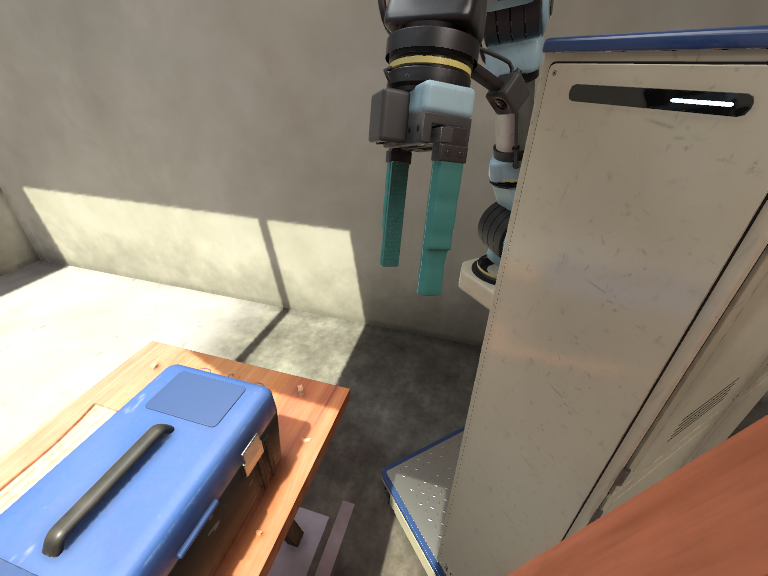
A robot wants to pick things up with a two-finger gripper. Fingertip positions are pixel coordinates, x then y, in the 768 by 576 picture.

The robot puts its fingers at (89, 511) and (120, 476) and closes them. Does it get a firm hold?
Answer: No

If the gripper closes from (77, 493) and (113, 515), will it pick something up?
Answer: Yes

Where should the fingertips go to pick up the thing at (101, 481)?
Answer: [[97, 472], [138, 486]]

